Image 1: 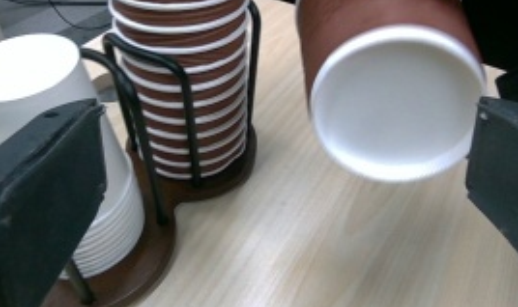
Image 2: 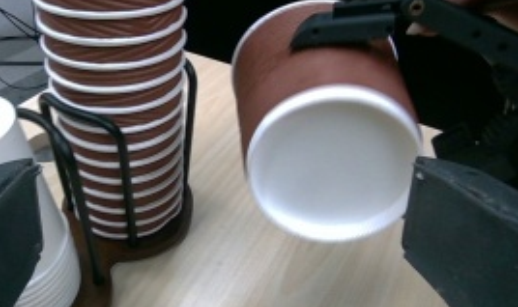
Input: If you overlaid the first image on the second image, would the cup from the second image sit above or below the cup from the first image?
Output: below
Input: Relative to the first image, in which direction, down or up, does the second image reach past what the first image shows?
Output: up
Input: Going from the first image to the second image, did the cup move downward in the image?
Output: yes
